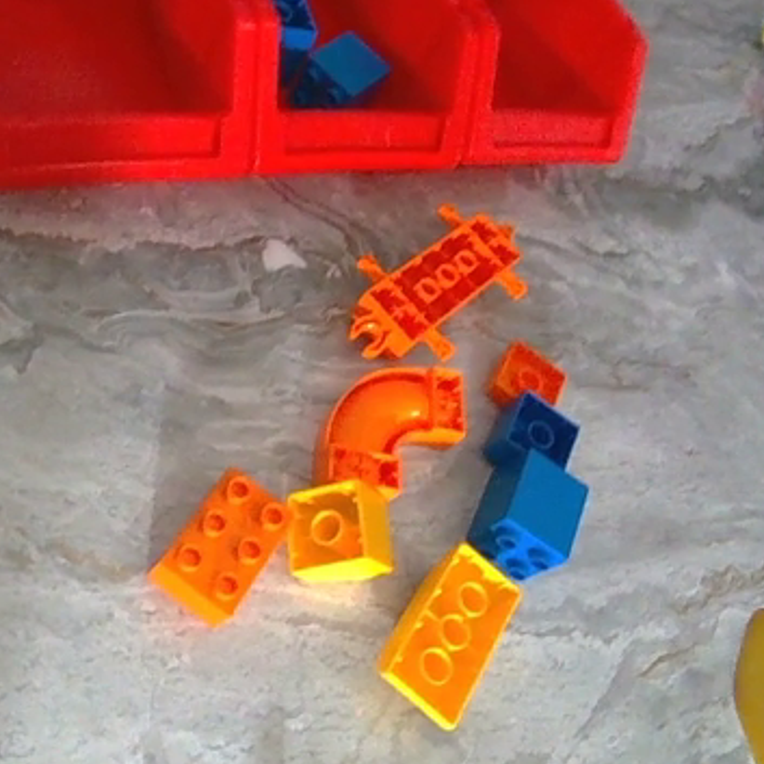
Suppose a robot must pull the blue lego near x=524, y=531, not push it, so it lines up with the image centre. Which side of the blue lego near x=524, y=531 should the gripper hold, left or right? left
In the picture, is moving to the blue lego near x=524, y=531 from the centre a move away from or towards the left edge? away from
